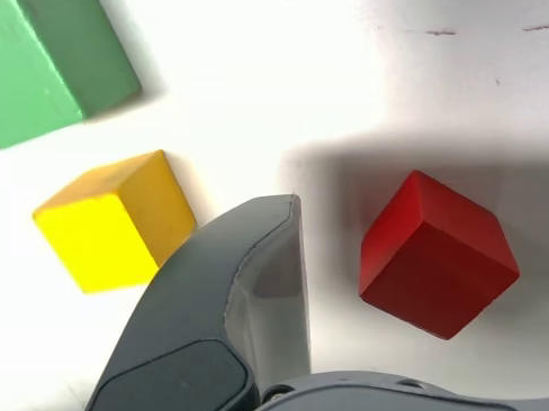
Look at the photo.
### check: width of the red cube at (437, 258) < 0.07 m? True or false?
True

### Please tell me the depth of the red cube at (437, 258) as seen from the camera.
0.148 m

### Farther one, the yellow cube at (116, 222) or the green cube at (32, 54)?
The yellow cube

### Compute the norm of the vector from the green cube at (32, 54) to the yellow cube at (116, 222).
0.059 m

